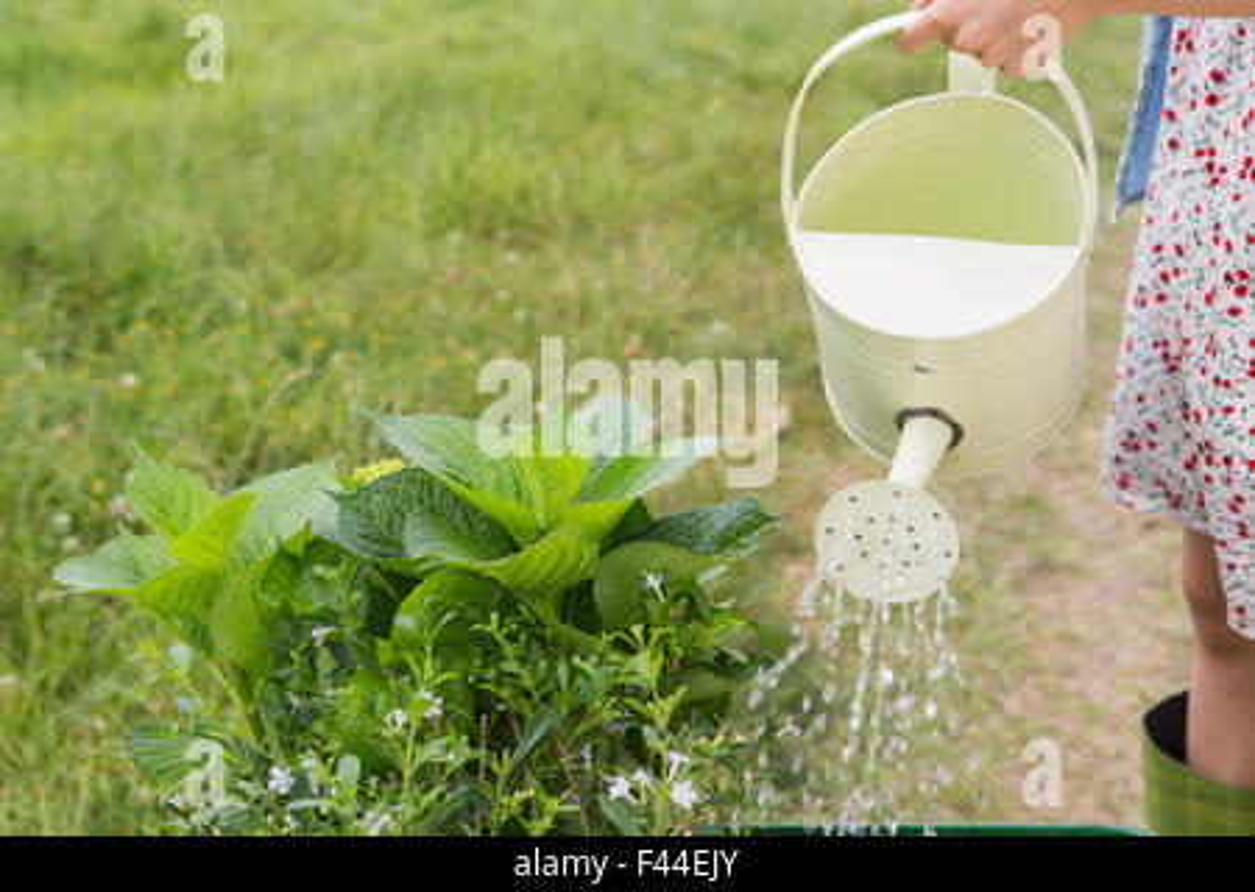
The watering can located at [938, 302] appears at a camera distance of 1.4 metres.
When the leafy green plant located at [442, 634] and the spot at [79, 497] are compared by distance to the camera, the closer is the leafy green plant located at [442, 634].
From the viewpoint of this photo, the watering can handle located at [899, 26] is 1.4 metres away.
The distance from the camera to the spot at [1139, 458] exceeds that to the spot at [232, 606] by 0.4 metres.
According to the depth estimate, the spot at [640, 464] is 1.3 metres from the camera.
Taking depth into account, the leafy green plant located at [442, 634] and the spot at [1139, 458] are 0.6 metres apart.
